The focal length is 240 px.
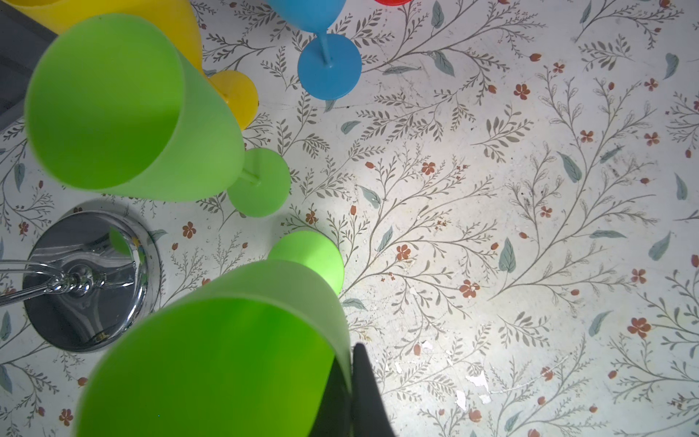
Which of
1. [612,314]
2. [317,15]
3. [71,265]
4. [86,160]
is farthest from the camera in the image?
[71,265]

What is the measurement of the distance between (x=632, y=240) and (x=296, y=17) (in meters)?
0.367

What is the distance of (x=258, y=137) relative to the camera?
285 mm

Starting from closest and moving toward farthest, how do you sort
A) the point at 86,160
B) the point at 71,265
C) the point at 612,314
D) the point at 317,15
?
the point at 86,160 < the point at 317,15 < the point at 612,314 < the point at 71,265

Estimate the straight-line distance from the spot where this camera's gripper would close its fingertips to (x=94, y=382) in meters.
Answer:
0.078

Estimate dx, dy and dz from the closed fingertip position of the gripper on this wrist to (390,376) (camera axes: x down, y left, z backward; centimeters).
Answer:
(10.2, -4.3, -16.0)

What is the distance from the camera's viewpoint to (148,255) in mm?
276

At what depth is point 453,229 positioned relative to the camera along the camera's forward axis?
261 mm

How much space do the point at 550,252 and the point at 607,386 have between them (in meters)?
0.129

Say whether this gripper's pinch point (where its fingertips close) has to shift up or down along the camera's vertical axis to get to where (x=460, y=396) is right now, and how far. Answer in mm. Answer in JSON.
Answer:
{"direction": "down", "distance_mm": 116}

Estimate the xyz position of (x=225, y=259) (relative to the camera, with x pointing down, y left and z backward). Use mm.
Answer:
(42, 141, -276)

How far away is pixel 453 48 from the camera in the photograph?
0.908ft

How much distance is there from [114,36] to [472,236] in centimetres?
30.2

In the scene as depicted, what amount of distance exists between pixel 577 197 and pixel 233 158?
328mm

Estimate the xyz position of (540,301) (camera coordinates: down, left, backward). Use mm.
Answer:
(78, -194, -249)

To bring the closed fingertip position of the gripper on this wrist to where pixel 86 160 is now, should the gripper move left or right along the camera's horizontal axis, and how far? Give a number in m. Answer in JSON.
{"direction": "left", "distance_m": 0.141}

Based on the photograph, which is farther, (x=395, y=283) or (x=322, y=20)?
(x=395, y=283)

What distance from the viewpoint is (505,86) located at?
269 mm

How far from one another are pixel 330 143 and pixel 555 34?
27.3 centimetres

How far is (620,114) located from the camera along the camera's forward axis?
25.8 centimetres

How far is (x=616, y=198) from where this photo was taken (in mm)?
251

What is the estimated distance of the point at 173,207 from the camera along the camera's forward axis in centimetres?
28.6

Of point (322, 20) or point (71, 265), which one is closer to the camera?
point (322, 20)

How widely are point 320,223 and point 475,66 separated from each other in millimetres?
239

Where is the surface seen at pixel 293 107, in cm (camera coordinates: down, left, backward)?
(-12.1, 6.6, -28.5)

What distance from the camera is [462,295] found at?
25.5 cm
